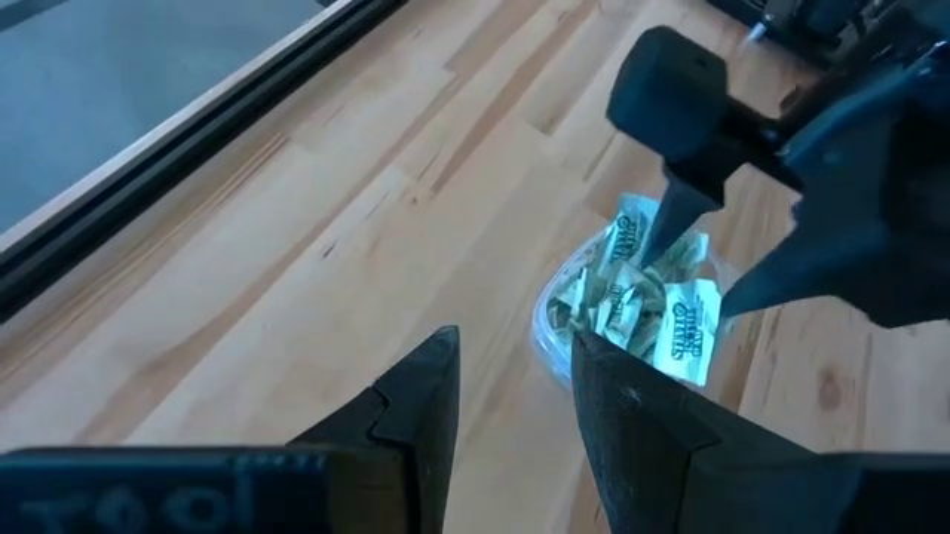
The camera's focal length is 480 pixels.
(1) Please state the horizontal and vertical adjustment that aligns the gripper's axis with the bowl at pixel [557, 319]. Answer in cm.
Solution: Right: 3.7cm, down: 7.1cm
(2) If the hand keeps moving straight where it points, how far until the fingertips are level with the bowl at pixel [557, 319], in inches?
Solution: 6.6in
